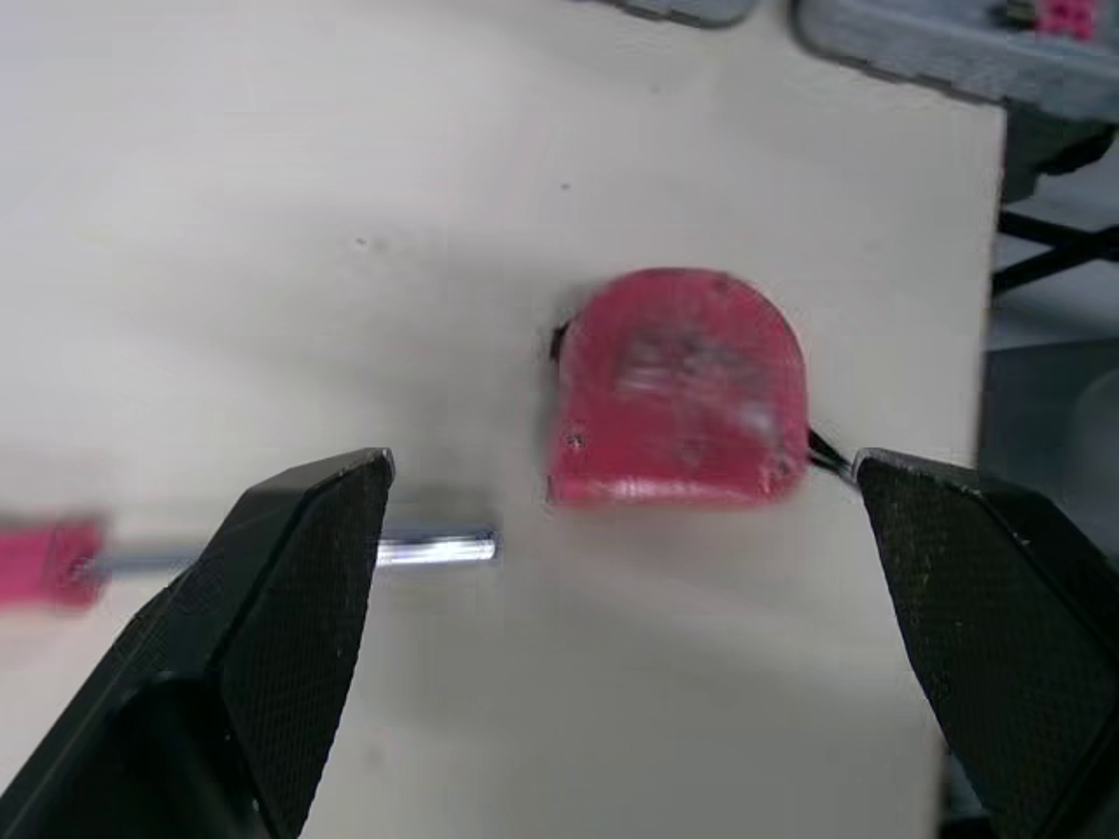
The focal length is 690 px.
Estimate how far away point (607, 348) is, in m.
0.148
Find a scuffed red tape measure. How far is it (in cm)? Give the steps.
Location: (682, 366)
Edges: (561, 385), (805, 388)
Size in the image = sqrt((805 - 561)^2 + (388 - 385)^2) = 244 px
True size: about 5.3 cm
Depth = focal length * true size / size in the image = 690 * 5.3 / 244 = 15.0 cm
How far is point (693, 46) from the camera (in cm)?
20.3
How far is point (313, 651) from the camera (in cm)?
7.1
